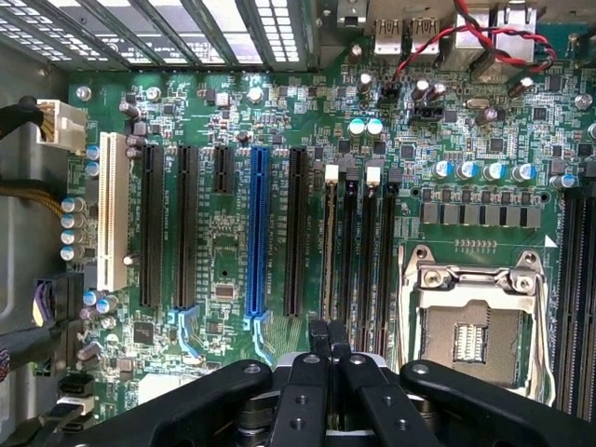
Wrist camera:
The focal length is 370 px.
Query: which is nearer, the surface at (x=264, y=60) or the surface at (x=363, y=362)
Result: The surface at (x=363, y=362).
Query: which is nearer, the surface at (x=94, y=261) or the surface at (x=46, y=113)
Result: The surface at (x=46, y=113).
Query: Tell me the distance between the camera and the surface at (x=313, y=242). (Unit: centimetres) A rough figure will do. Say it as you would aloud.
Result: Twenty centimetres.
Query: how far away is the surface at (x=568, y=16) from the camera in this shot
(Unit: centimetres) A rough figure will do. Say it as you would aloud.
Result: Seventeen centimetres.
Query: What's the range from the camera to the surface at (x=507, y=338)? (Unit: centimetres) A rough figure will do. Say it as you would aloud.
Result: Nineteen centimetres.
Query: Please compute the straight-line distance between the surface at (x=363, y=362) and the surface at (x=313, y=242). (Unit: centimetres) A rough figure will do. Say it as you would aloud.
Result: Nine centimetres.
